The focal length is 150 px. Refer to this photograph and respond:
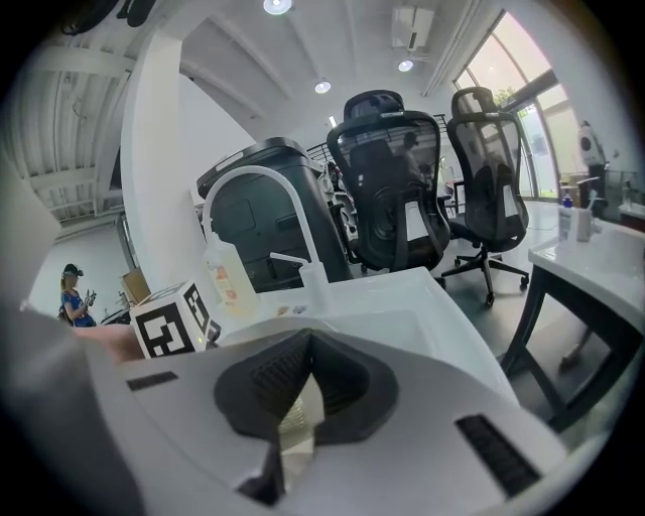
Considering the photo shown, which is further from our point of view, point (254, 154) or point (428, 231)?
point (428, 231)

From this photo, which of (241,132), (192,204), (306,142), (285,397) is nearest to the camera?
(285,397)

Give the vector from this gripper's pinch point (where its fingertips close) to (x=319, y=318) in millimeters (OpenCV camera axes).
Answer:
(16, 85, 217)

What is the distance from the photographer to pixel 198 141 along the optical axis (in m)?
1.301

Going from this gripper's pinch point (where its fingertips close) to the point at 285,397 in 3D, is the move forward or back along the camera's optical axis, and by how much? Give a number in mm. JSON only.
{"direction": "back", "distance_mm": 34}

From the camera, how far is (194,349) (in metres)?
0.108

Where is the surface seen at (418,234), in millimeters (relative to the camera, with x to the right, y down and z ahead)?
(437, -97, 571)

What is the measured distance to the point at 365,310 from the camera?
0.303 meters

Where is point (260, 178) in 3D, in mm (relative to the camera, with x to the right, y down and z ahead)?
(-215, -304, 535)

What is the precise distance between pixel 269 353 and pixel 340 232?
845 millimetres

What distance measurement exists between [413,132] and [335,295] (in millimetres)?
712

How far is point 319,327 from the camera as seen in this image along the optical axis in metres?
0.306

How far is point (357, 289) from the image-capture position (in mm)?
364

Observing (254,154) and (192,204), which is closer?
(254,154)

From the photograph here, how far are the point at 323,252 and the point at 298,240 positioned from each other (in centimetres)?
10.8

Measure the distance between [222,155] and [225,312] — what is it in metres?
2.182

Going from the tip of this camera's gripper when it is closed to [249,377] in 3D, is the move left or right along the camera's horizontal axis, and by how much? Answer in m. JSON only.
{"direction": "left", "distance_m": 0.021}

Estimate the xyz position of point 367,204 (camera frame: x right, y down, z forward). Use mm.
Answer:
(228, -235, 635)

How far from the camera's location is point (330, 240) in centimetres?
61.7

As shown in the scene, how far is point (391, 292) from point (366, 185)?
472mm

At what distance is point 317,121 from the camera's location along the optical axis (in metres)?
4.147

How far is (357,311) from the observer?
309 millimetres

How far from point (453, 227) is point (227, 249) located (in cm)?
117.4

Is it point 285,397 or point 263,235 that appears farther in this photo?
point 263,235

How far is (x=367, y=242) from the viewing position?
676 millimetres

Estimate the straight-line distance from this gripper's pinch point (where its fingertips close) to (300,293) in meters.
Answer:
0.329

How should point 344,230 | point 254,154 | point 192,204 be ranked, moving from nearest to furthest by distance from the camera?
point 254,154 → point 192,204 → point 344,230
